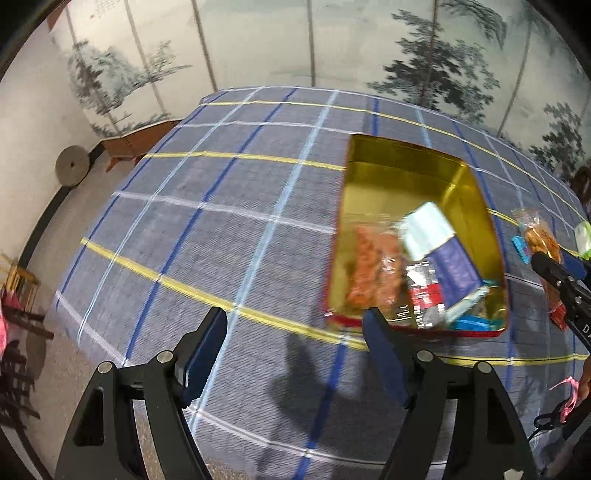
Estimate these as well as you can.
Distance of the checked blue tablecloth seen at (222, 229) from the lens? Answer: 0.254 m
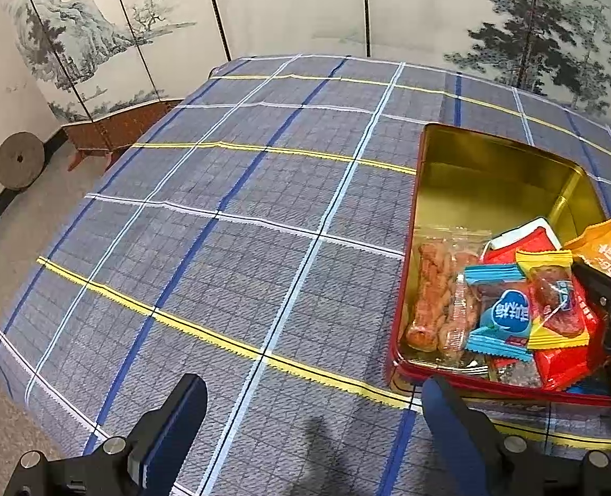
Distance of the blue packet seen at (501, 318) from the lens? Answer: 0.142 m
